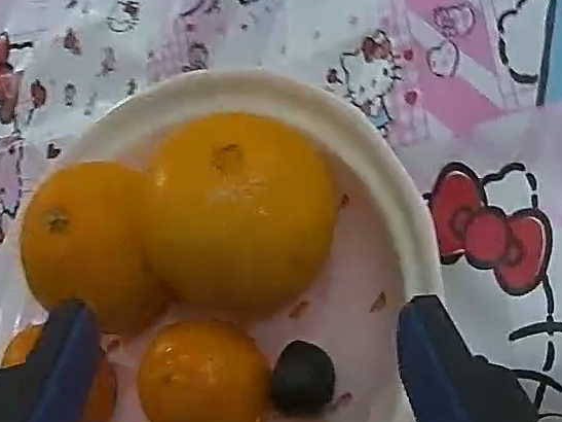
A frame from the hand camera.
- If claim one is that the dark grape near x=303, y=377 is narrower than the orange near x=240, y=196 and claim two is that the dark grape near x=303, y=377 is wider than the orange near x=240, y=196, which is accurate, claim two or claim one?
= claim one
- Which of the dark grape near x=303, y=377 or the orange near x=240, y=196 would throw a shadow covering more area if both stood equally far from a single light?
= the orange
